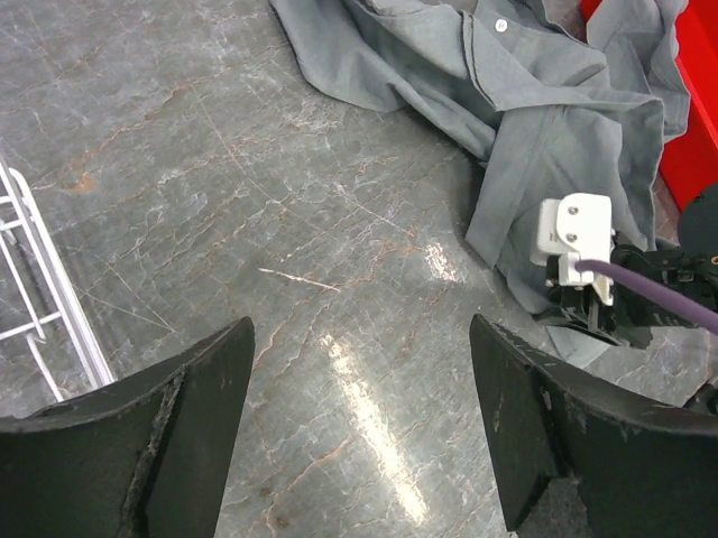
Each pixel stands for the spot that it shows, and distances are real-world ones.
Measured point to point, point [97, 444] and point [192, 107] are 33.5 cm apart.
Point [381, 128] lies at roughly 40.9 cm from the camera.
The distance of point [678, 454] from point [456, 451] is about 35.4 cm.
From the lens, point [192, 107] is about 34.4 cm away.
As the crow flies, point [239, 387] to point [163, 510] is 5.0 cm.
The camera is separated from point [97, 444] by 6.3 cm.
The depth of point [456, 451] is 37.5 cm.
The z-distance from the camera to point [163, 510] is 8.4 cm.
